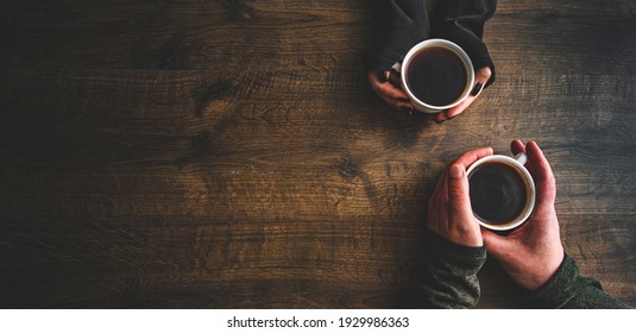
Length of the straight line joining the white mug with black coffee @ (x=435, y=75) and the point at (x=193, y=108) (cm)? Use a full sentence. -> The distance separating the white mug with black coffee @ (x=435, y=75) and the point at (x=193, y=108) is roughly 32.2 cm.
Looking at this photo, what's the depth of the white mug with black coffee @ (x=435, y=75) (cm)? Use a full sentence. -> The photo places the white mug with black coffee @ (x=435, y=75) at a depth of 67.6 cm.
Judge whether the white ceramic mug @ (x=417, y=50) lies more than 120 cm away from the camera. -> nope
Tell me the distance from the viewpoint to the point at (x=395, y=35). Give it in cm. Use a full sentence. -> The camera sees the point at (x=395, y=35) at a depth of 70.0 cm.
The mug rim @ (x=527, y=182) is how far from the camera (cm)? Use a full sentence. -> The z-distance from the camera to the mug rim @ (x=527, y=182) is 65.7 cm.
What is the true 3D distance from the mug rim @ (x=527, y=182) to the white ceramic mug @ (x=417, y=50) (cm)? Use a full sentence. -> distance from the mug rim @ (x=527, y=182) to the white ceramic mug @ (x=417, y=50) is roughly 20.6 cm
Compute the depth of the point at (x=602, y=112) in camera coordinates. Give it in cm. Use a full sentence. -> The camera is separated from the point at (x=602, y=112) by 75.0 cm.
